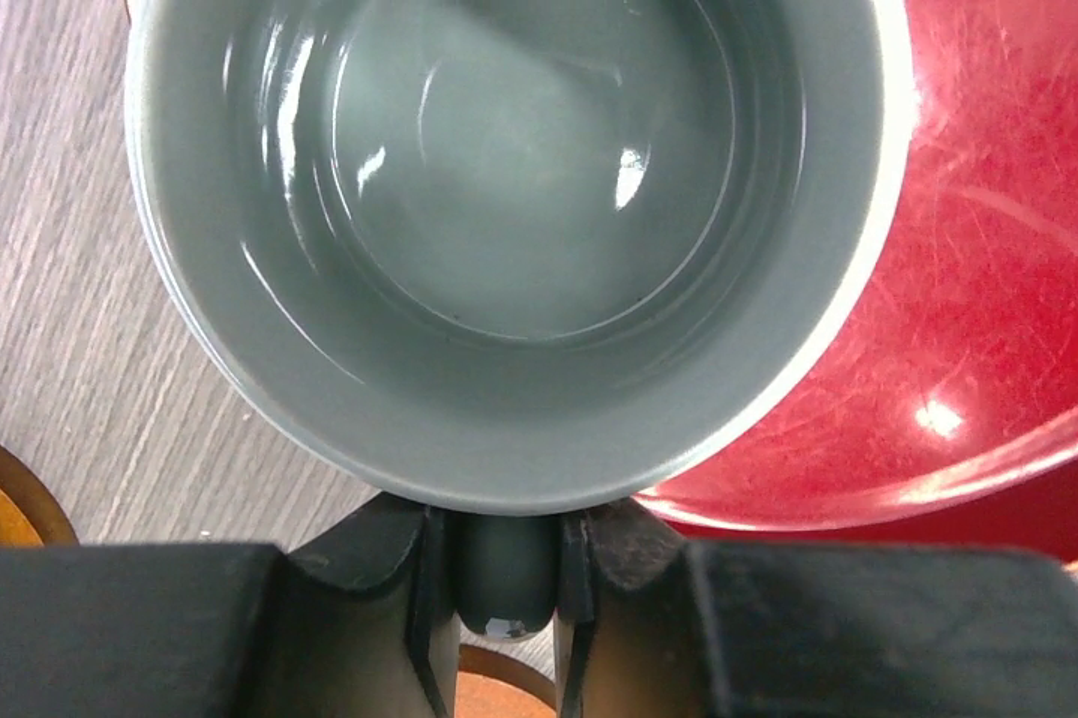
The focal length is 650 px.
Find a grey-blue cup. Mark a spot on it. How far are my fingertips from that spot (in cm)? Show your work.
Where the fingertips would meet: at (504, 442), depth ≈ 14.9 cm
Grey-blue cup: at (518, 213), depth ≈ 13.5 cm
Forward = object depth - fingertip depth = 13.5 - 14.9 = -1.4 cm
Right of the fingertips ≈ 0.3 cm
Down from the fingertips ≈ -4.9 cm
Straight-line distance = √(forward² + right² + down²) = √((-1.4)² + 0.3² + (-4.9)²) = 5.1 cm
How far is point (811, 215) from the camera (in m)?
0.082
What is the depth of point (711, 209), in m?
0.125
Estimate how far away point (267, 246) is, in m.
0.099
